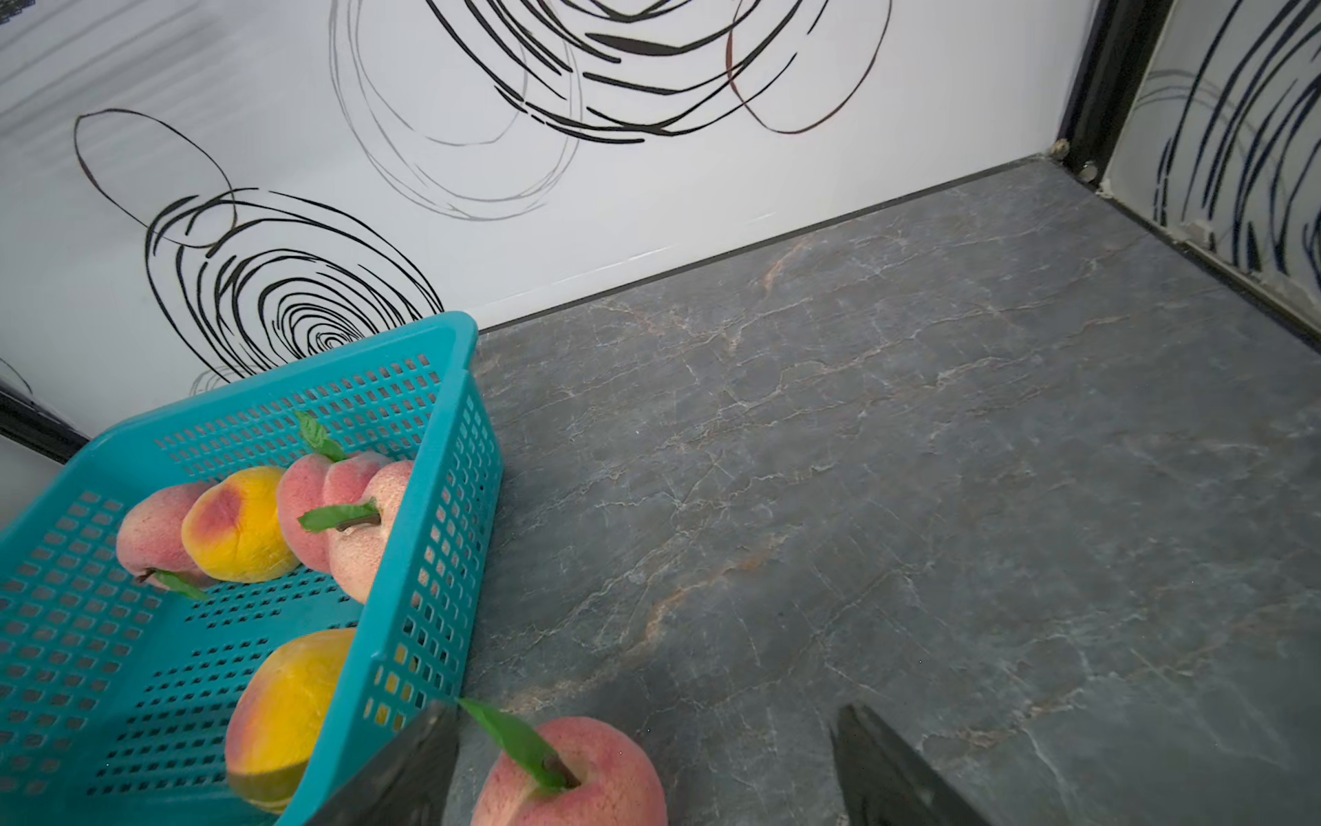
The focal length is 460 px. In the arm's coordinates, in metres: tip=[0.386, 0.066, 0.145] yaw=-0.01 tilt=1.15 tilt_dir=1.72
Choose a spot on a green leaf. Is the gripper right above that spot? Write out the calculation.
Green leaf: pixel (314, 431)
Where the gripper would land: (760, 739)
Error right in the picture: about -0.259 m
Error up in the picture: about 0.159 m
Picture right, in the arm's axes = (cos(yaw), sin(yaw)) = (cos(-0.01), sin(-0.01)) = (1.000, -0.010)
Picture up, in the arm's axes = (-sin(yaw), cos(yaw)) = (0.010, 1.000)
Move = error right * picture right + error up * picture up = -0.259 * (1.000, -0.010) + 0.159 * (0.010, 1.000) = (-0.257, 0.162) m
New position = tip + move = (0.386, 0.066) + (-0.257, 0.162) = (0.129, 0.228) m
Length of the move = sqrt((-0.257)^2 + 0.162^2) = 0.304 m
Lined up (within 0.02 m)? 0.304 >= 0.02, so no
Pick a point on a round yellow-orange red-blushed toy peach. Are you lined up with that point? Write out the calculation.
Round yellow-orange red-blushed toy peach: pixel (231, 535)
Where the gripper would land: (760, 739)
Error right in the picture: about -0.323 m
Error up in the picture: about 0.108 m
Picture right, in the arm's axes = (cos(yaw), sin(yaw)) = (cos(-0.01), sin(-0.01)) = (1.000, -0.010)
Picture up, in the arm's axes = (-sin(yaw), cos(yaw)) = (0.010, 1.000)
Move = error right * picture right + error up * picture up = -0.323 * (1.000, -0.010) + 0.108 * (0.010, 1.000) = (-0.322, 0.111) m
New position = tip + move = (0.386, 0.066) + (-0.322, 0.111) = (0.064, 0.177) m
Length of the move = sqrt((-0.322)^2 + 0.111^2) = 0.341 m
Lined up (within 0.02 m)? 0.341 >= 0.02, so no
